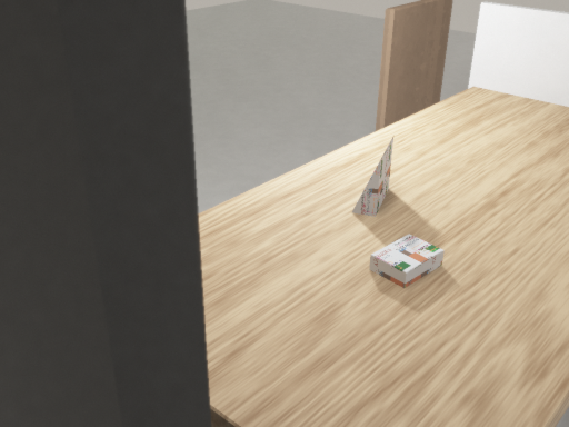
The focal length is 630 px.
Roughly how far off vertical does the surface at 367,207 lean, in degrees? 0°
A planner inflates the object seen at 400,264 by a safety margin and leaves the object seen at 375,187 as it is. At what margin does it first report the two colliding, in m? 0.089 m
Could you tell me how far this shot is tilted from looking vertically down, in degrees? 62°
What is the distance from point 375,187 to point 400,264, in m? 0.157 m
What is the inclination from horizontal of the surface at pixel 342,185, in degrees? 0°
